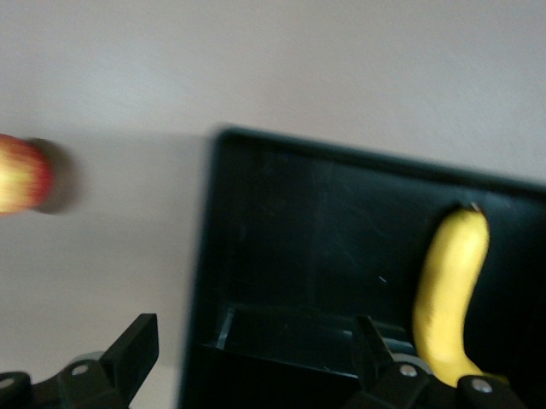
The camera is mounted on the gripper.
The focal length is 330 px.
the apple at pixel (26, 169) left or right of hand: left
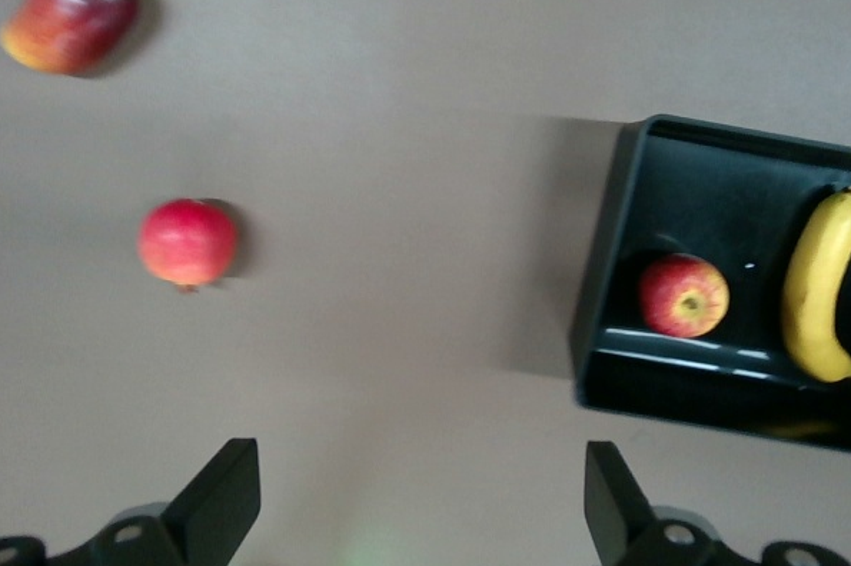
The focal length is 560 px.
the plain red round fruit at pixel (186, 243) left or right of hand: left
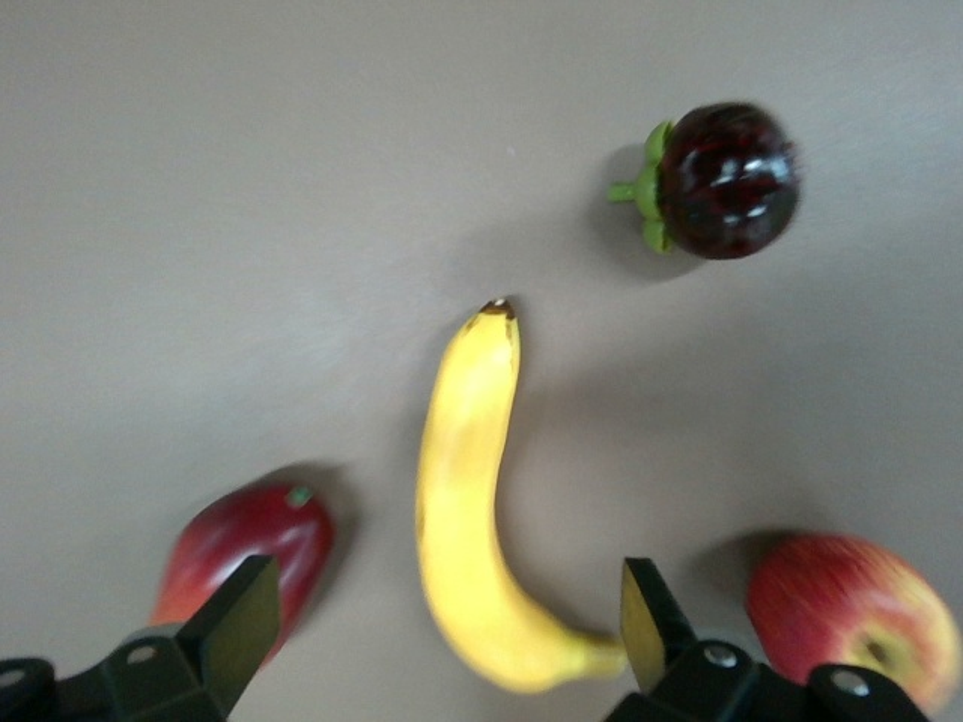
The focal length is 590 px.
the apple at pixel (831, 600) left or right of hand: right
